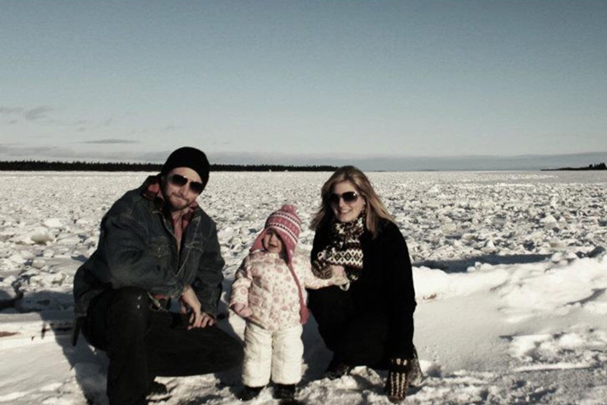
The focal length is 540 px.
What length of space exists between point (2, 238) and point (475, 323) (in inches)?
269

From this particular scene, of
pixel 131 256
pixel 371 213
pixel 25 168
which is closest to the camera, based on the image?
pixel 131 256

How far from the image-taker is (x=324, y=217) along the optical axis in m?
3.42

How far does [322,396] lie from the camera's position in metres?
2.90

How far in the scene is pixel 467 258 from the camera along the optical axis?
6.41 m

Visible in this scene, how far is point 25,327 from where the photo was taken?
11.0 feet

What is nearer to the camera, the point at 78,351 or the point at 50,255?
the point at 78,351

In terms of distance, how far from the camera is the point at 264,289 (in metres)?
2.91

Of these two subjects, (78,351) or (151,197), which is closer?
(151,197)

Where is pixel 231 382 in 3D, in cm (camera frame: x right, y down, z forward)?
(-42, 106, 319)

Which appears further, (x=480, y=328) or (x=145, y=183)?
(x=480, y=328)

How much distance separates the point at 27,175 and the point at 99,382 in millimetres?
42749

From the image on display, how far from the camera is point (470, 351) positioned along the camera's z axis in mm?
3434

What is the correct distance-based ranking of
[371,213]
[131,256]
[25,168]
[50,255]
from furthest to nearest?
[25,168], [50,255], [371,213], [131,256]

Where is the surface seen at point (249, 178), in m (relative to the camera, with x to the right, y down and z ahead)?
(-3.76, -1.66, 37.47)

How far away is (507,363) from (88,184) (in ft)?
84.3

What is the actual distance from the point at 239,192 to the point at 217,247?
16766 mm

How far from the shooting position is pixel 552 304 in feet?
13.1

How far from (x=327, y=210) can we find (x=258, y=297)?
0.79 metres

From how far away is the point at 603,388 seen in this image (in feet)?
9.07

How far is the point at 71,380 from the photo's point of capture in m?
2.99

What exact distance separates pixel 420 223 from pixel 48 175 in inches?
1421

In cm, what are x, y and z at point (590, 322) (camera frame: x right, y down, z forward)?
(195, 82, 368)
